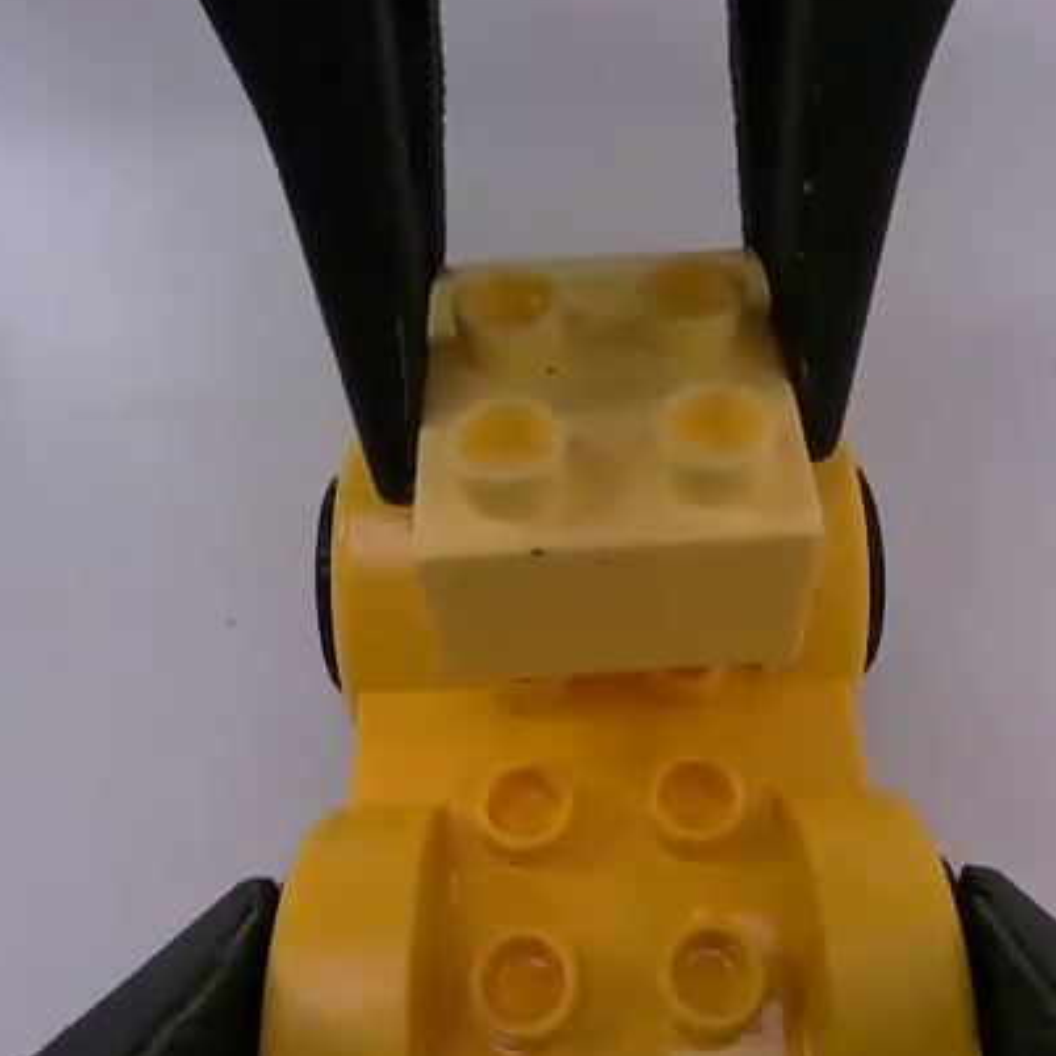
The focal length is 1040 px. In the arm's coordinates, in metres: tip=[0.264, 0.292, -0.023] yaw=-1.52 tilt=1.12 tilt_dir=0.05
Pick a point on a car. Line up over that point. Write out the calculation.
Car: pixel (616, 894)
Where the gripper would land: (625, 936)
Offset right in the picture ~ -0.001 m
Offset up in the picture ~ 0.003 m
Picture right, in the arm's axes = (cos(yaw), sin(yaw)) = (cos(-1.52), sin(-1.52)) = (0.051, -0.999)
Picture up, in the arm's axes = (-sin(yaw), cos(yaw)) = (0.999, 0.051)
Move = offset right * picture right + offset up * picture up = -0.001 * (0.051, -0.999) + 0.003 * (0.999, 0.051) = (0.003, 0.001) m
Goal = tip + move = (0.264, 0.292) + (0.003, 0.001) = (0.267, 0.293) m
Distance to move = sqrt(0.003**2 + 0.001**2) = 0.003 m
Lined up before the move (within 0.02 m)? 0.003 < 0.02, so yes
